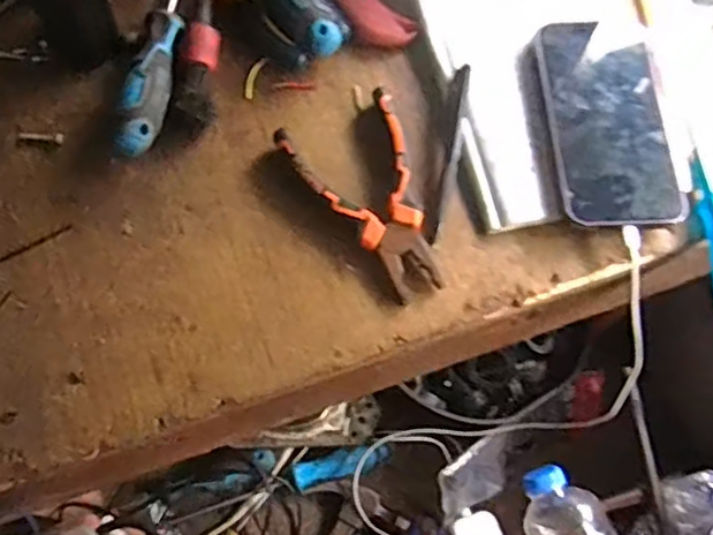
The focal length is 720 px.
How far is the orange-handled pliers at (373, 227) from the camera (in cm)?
49.1
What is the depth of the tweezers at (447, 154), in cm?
49.9
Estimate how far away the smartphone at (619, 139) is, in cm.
50.2
